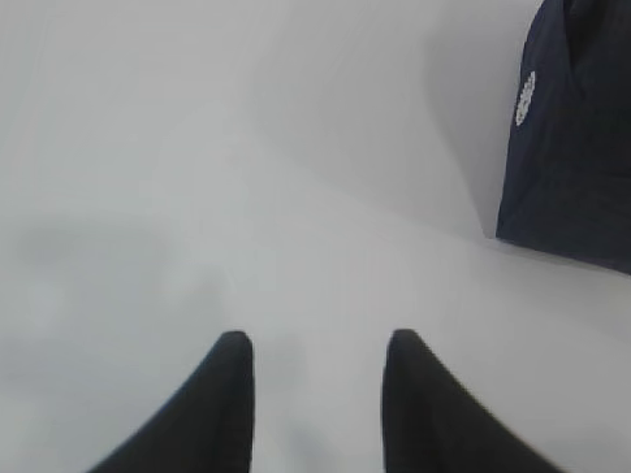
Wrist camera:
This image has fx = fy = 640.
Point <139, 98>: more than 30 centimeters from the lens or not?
yes
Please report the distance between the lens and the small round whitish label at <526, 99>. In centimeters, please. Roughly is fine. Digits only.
40
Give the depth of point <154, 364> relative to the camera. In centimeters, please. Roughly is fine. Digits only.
38
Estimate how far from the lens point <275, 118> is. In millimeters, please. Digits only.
492
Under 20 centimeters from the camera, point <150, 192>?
no
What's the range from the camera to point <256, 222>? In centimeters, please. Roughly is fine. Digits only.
44
